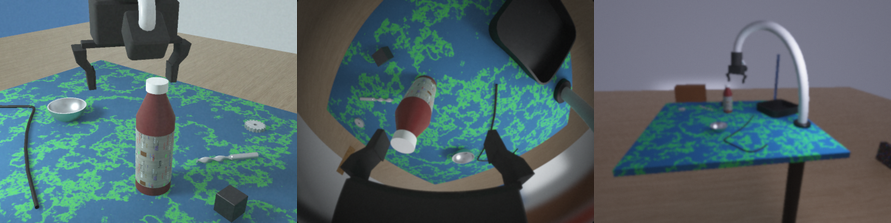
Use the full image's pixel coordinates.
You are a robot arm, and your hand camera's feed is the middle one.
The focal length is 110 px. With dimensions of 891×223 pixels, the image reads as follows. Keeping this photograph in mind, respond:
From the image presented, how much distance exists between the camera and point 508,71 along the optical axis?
23.6 centimetres

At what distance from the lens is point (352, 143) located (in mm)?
1929

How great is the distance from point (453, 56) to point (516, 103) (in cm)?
21.8

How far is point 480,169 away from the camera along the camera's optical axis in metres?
0.513

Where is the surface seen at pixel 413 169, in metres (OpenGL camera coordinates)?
(-0.165, -0.293, -0.519)

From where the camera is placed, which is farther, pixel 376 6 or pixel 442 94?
pixel 376 6

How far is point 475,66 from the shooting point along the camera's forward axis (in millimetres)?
235

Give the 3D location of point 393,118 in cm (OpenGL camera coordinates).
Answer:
(-16.0, -2.1, -32.4)

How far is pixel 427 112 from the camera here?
0.159 meters

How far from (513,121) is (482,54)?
0.237 m

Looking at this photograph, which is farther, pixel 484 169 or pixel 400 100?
pixel 484 169

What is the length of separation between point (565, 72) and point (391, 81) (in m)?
0.533

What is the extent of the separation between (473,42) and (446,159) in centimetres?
42.3

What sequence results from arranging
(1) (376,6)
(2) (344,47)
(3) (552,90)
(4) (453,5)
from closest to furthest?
(4) (453,5) < (3) (552,90) < (1) (376,6) < (2) (344,47)

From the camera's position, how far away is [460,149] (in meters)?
0.385

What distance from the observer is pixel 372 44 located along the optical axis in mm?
197

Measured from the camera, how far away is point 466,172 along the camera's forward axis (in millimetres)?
531
